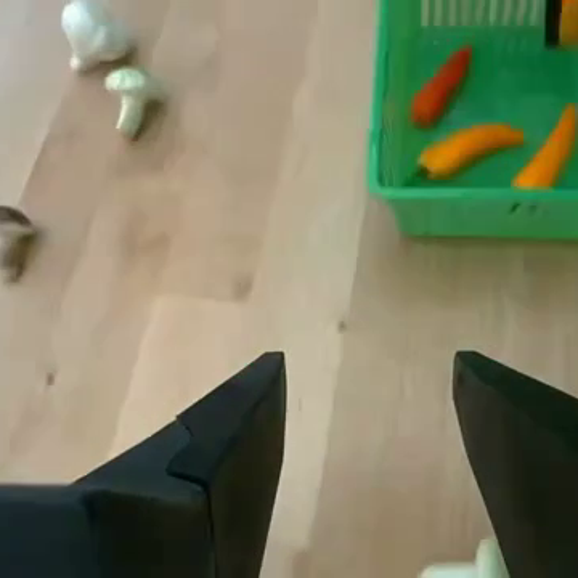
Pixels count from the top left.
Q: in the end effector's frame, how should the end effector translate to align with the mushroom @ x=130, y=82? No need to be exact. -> 111 mm left and 67 mm up
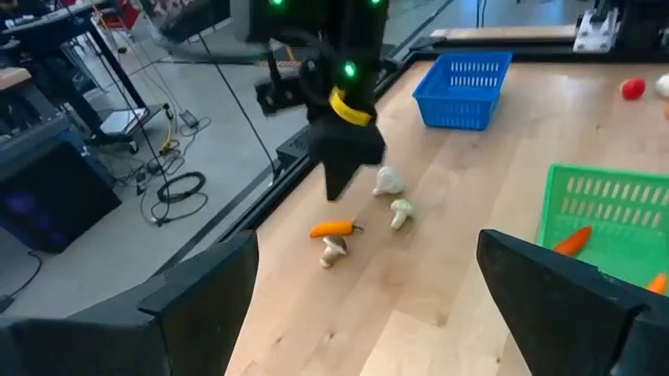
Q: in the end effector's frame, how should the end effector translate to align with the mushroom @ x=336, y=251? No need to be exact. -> 12 mm left and 131 mm down
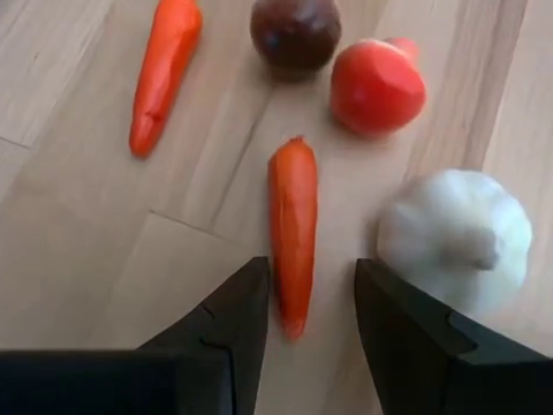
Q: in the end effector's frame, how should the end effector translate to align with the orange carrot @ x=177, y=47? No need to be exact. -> 43 mm left and 62 mm up
